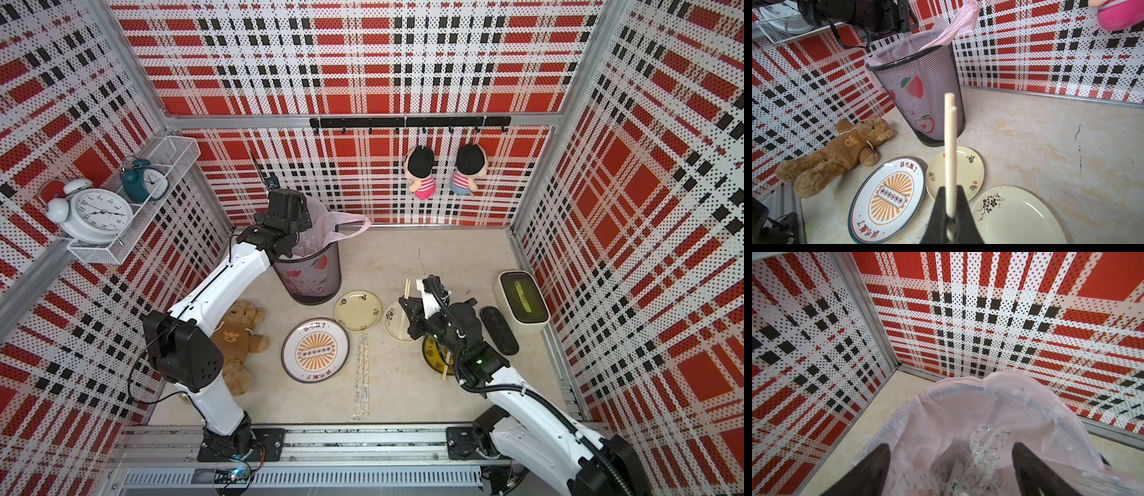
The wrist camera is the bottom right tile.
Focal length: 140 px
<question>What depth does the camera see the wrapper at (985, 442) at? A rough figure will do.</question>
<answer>About 21 centimetres from the camera.</answer>
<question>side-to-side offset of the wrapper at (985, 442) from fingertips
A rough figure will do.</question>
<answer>5 centimetres to the right, approximately.</answer>
